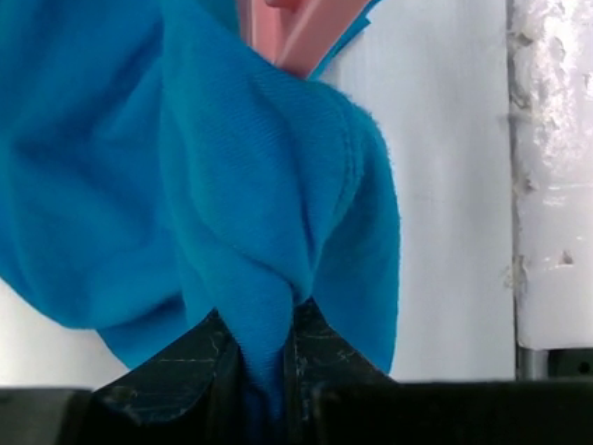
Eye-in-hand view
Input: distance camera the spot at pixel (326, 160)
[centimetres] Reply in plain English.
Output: The estimated depth of the spot at pixel (326, 160) from the camera is 9.7 centimetres.
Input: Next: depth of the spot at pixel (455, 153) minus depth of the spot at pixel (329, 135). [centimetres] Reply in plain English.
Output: The depth of the spot at pixel (455, 153) exceeds that of the spot at pixel (329, 135) by 20.2 centimetres.
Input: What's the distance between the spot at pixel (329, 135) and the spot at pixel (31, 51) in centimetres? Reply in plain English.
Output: A straight line from the spot at pixel (329, 135) to the spot at pixel (31, 51) would be 22.4 centimetres long.
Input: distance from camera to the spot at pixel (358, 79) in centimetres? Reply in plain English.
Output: From the viewpoint of this photo, the spot at pixel (358, 79) is 30.0 centimetres away.
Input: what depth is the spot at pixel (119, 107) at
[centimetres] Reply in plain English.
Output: The photo places the spot at pixel (119, 107) at a depth of 26.3 centimetres.
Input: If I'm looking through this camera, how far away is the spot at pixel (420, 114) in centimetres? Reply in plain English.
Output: The depth of the spot at pixel (420, 114) is 29.9 centimetres.
